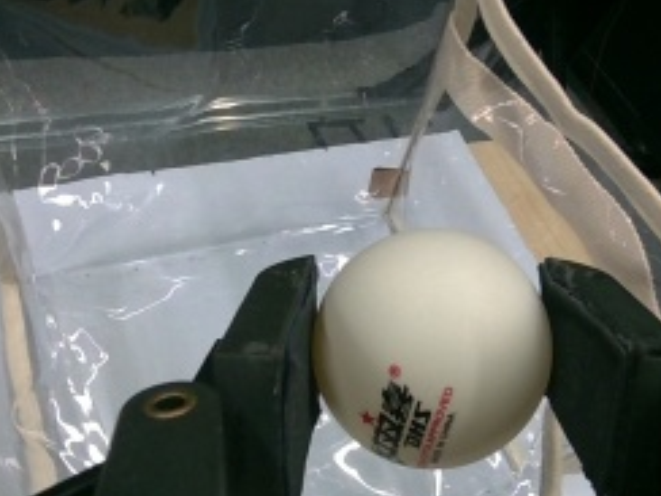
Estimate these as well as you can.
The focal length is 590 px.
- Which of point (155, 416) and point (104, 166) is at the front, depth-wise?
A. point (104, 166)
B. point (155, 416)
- B
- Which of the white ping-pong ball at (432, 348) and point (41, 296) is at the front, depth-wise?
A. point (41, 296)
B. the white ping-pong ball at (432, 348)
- B
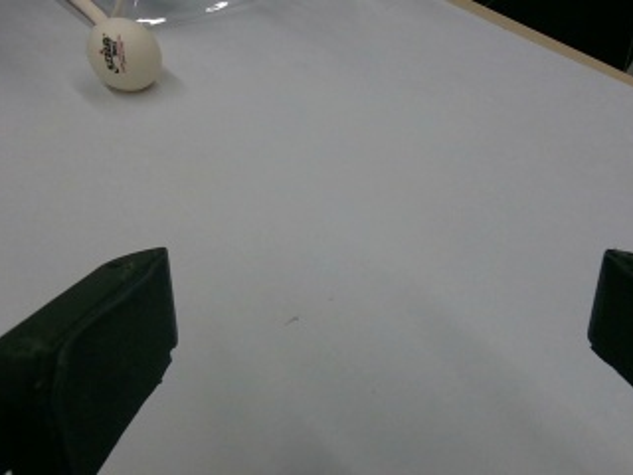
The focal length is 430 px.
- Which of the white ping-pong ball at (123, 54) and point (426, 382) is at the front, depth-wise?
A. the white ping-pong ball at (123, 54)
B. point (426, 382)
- B
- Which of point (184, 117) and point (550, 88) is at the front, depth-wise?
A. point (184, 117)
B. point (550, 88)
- A
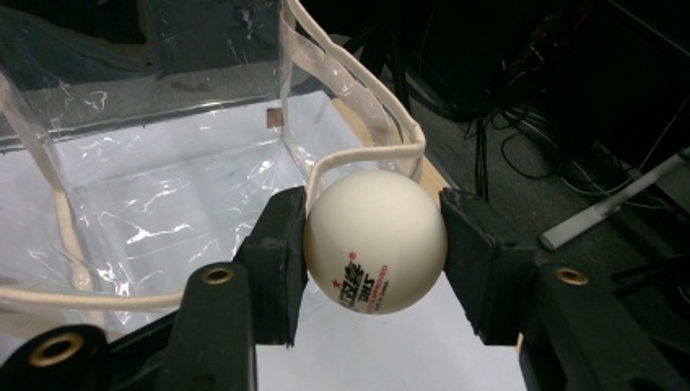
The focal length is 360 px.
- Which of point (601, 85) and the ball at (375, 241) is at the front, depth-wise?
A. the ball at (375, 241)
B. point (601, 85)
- A
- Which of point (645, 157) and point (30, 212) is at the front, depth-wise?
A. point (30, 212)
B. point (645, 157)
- A
